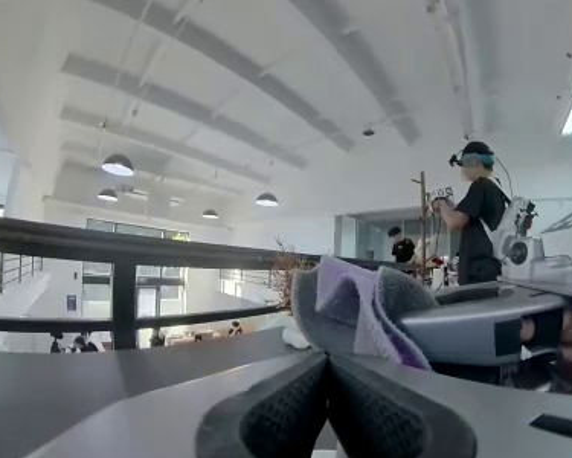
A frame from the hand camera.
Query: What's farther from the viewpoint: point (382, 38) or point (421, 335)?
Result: Point (382, 38).
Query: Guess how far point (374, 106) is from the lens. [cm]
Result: About 348 centimeters.
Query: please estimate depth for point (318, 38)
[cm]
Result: About 232 centimeters.
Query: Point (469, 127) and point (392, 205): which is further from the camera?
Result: Point (392, 205).
